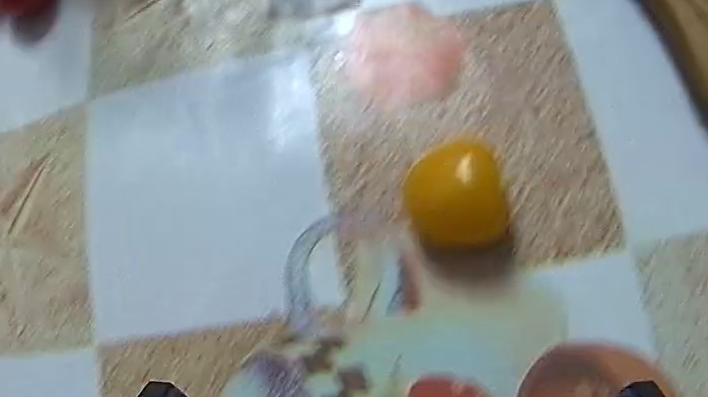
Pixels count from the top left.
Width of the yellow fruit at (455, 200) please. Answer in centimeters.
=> 2.0 centimeters
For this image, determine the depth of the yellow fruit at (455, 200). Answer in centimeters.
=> 12.0 centimeters
